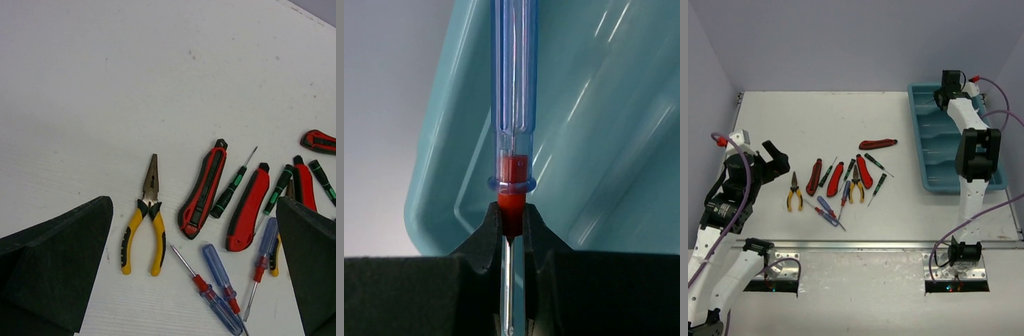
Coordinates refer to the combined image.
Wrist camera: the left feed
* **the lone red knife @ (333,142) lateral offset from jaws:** 24.8 centimeters to the right.
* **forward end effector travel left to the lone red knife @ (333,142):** 28.4 centimeters.
